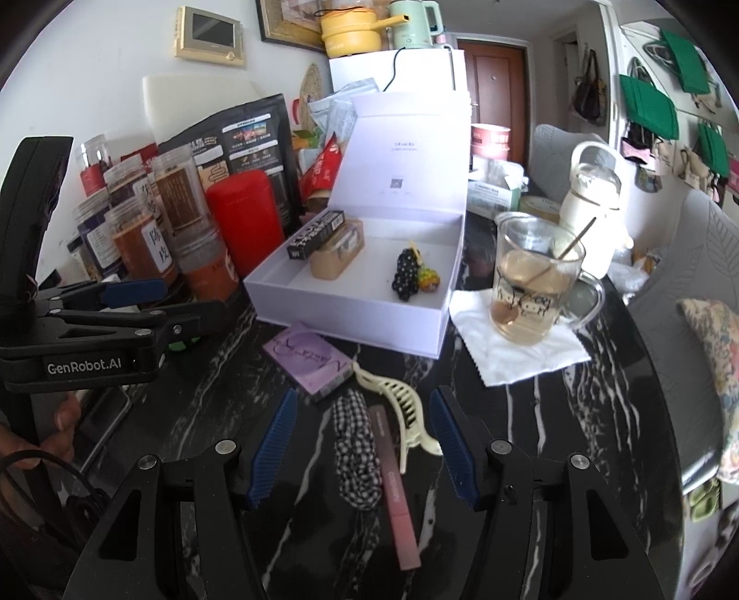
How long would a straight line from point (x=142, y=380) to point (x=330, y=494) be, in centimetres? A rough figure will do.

Looks like 16cm.

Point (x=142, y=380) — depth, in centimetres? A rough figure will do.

It's roughly 8cm from the lens.

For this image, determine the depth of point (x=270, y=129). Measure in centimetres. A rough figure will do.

The camera is 39cm from point (x=270, y=129).

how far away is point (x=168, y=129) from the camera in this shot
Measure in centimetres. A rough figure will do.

Its depth is about 35cm.

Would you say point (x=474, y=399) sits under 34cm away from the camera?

Yes.

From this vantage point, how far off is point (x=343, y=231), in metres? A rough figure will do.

Depth: 0.39m.

